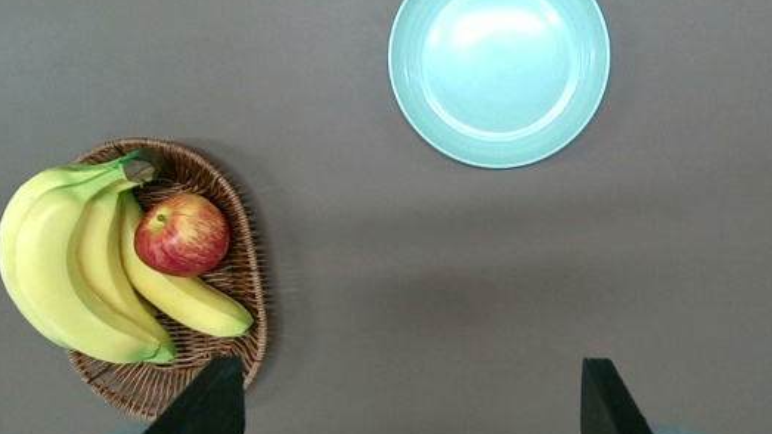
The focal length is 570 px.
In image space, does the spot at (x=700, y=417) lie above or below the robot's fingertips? Below.
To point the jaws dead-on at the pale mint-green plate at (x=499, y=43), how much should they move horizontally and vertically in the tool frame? Right 5.5cm / up 13.2cm.
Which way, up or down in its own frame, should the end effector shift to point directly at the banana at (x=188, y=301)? Down.
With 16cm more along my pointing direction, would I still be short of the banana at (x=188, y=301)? Yes.
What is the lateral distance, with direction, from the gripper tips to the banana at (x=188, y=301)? Left 23.3cm.
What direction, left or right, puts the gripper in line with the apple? Left.
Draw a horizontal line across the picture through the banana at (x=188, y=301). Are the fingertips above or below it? Below.
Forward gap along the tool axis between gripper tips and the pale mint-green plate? 37.9cm.
